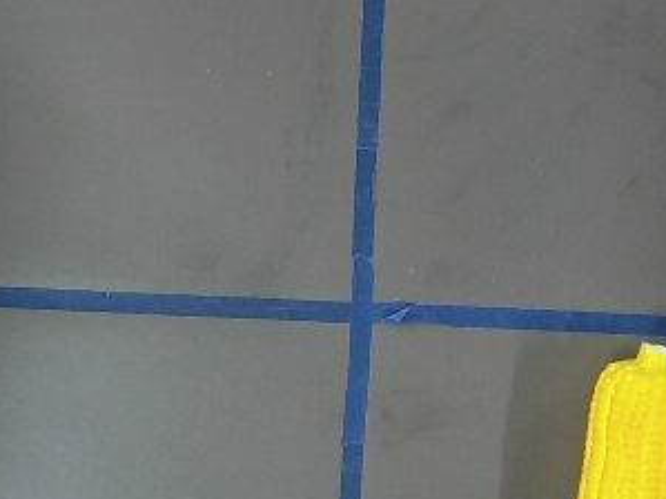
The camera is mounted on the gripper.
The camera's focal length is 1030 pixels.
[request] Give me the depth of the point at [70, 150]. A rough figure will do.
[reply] 47 centimeters
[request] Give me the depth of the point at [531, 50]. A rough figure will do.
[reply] 48 centimeters
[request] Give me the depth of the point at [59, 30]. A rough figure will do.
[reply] 47 centimeters
